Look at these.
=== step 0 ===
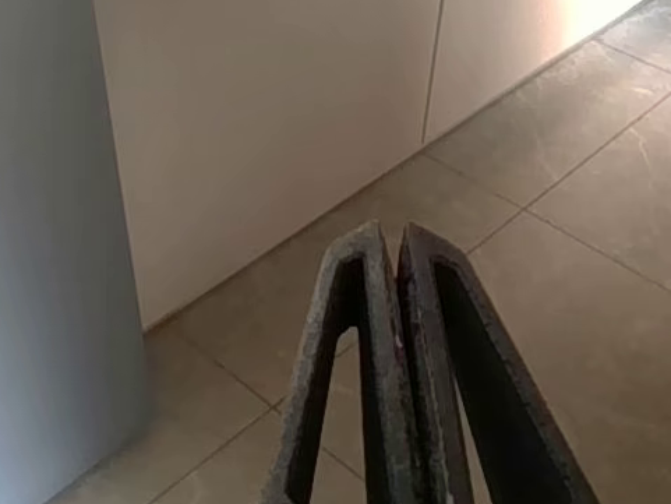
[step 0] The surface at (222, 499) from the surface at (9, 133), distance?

53.3 cm

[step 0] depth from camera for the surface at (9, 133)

75.3 cm

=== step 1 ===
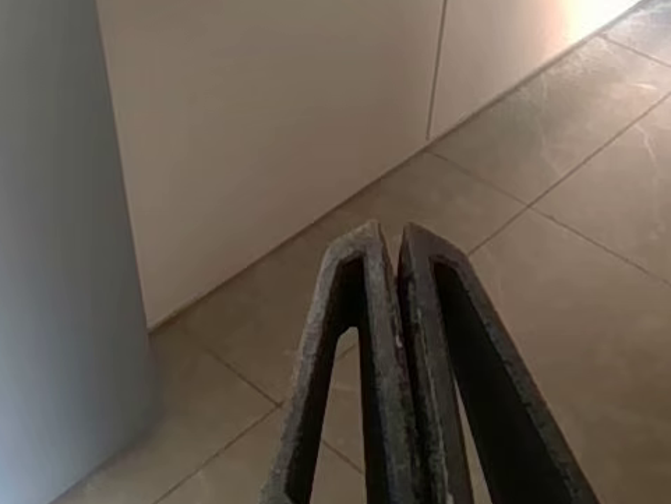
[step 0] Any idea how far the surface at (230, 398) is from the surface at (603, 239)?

65.4 cm

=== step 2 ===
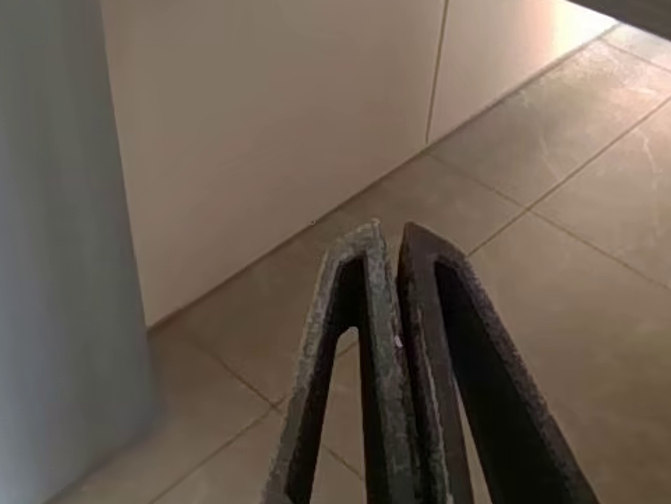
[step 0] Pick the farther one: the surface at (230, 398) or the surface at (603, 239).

the surface at (603, 239)

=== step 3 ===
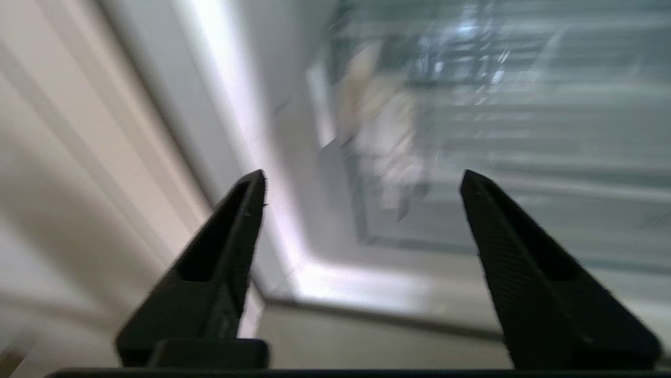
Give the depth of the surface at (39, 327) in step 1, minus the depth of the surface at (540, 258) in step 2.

-51.0 cm

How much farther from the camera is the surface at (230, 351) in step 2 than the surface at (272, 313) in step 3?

97.2 cm

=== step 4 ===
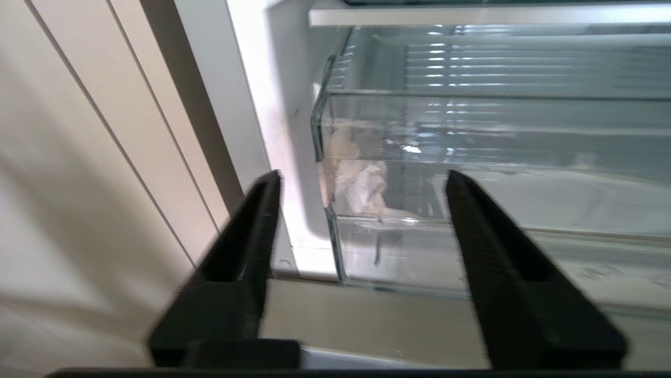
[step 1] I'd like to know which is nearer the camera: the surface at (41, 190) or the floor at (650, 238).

the surface at (41, 190)

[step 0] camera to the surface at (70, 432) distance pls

102.3 cm

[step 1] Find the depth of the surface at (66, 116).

78.8 cm

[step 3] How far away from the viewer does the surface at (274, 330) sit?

24.9 cm

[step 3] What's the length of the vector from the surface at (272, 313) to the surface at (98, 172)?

16.0 cm

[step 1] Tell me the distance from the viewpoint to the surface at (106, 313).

96.1 cm

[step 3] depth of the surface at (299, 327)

24.7 cm

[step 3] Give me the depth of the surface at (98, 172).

23.3 cm

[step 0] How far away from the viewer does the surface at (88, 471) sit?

109.8 cm

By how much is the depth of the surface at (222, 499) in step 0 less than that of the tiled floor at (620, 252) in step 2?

33.5 cm

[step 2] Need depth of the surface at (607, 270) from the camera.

138.8 cm

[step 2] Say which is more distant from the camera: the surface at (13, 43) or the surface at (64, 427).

the surface at (64, 427)

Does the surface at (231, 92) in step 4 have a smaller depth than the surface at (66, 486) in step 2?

yes

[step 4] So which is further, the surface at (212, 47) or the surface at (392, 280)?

the surface at (392, 280)

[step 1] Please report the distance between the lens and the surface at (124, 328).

99.5 cm

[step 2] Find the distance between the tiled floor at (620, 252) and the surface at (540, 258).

12.8 cm

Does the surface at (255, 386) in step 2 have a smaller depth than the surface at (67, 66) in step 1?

no

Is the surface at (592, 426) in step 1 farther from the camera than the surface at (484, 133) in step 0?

no

